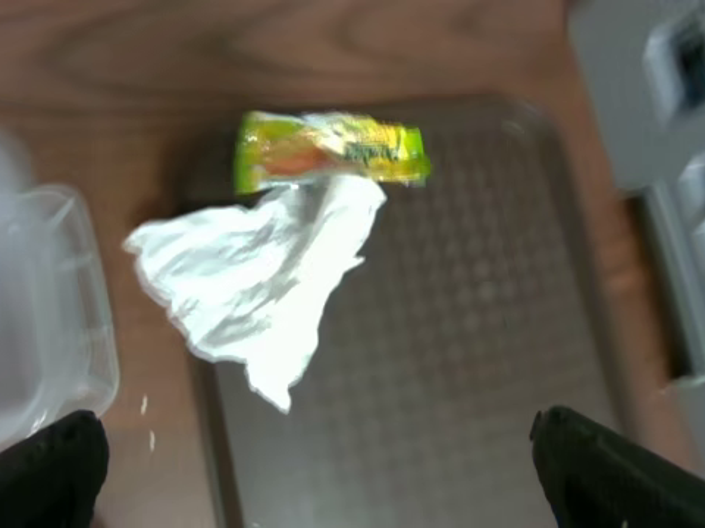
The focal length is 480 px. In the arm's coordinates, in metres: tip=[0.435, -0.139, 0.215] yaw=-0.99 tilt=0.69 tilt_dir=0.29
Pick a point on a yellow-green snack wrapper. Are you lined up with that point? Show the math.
Yellow-green snack wrapper: pixel (294, 148)
Spot straight below the gripper: (234, 382)
Error right in the image ~ 0.031 m
Error up in the image ~ 0.153 m
Image right, in the arm's axes = (cos(yaw), sin(yaw)) = (cos(-0.99), sin(-0.99)) = (0.549, -0.836)
Image up, in the arm's axes = (-sin(yaw), cos(yaw)) = (0.836, 0.549)
Move = error right * image right + error up * image up = 0.031 * (0.549, -0.836) + 0.153 * (0.836, 0.549) = (0.145, 0.058) m
Goal = tip + move = (0.435, -0.139) + (0.145, 0.058) = (0.580, -0.081) m
Length of the move = sqrt(0.145**2 + 0.058**2) = 0.156 m
Lined up (within 0.02 m)? 0.156 >= 0.02, so no
